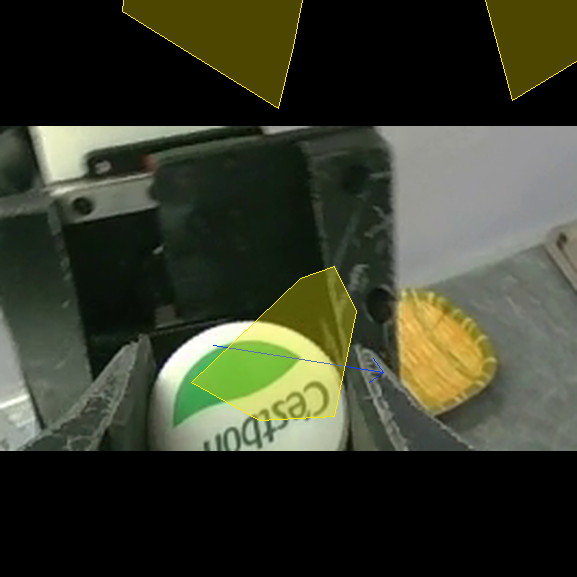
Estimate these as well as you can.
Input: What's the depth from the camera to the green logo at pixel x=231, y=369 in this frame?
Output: 5.3 in.
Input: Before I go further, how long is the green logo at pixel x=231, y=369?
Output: 0.7 in.
